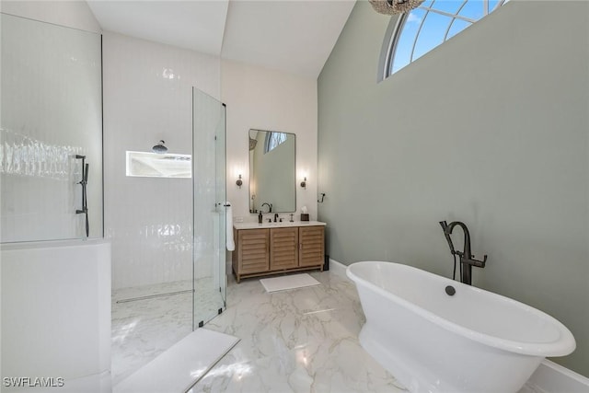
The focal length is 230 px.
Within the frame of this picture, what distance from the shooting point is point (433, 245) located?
7.45ft

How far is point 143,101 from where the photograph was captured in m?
3.12

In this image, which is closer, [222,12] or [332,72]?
[222,12]

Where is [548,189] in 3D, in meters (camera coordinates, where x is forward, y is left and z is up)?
(1.50, -1.65, 0.05)

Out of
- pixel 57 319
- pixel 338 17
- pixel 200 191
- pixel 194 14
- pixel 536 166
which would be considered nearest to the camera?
pixel 57 319

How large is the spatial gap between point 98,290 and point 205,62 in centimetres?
336

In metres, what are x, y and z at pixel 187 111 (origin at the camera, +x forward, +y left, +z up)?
(3.36, 1.56, 1.23)

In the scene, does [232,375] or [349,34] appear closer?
[232,375]

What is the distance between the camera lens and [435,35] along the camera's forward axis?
92.1 inches

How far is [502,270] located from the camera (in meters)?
1.75

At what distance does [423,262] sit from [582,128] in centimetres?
152

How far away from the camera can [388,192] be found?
277cm

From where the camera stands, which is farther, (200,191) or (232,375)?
(200,191)

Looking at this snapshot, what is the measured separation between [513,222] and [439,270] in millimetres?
773

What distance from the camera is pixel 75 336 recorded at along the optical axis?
1.19 m

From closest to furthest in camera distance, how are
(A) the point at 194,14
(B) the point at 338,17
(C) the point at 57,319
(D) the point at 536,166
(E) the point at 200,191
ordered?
1. (C) the point at 57,319
2. (D) the point at 536,166
3. (E) the point at 200,191
4. (A) the point at 194,14
5. (B) the point at 338,17

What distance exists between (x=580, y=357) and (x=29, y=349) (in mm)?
3004

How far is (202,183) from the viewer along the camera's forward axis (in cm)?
229

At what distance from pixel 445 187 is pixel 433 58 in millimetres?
1255

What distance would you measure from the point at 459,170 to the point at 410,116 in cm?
79

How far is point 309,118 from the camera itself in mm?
4199

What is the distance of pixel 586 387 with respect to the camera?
1.32 metres

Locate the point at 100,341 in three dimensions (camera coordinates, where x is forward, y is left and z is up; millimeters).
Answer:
(1240, 1039, -780)
